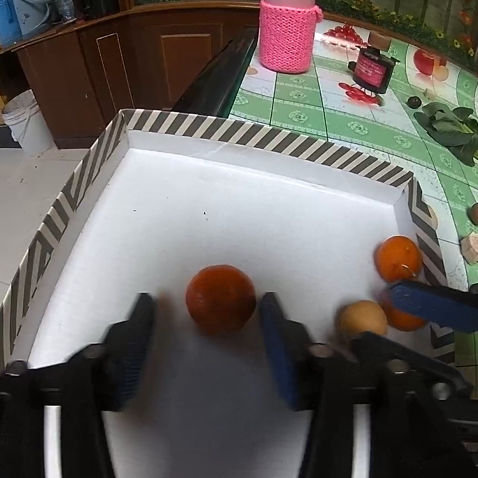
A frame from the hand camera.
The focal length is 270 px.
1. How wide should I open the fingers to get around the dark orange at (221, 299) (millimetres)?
32 millimetres
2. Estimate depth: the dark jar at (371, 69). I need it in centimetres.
27.6 centimetres
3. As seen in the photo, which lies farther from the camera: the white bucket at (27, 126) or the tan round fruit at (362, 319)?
The white bucket
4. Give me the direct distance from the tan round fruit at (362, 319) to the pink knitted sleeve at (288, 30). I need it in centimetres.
33.1 centimetres
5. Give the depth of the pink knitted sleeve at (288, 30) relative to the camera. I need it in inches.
10.3 inches
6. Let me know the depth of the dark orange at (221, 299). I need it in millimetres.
111 millimetres
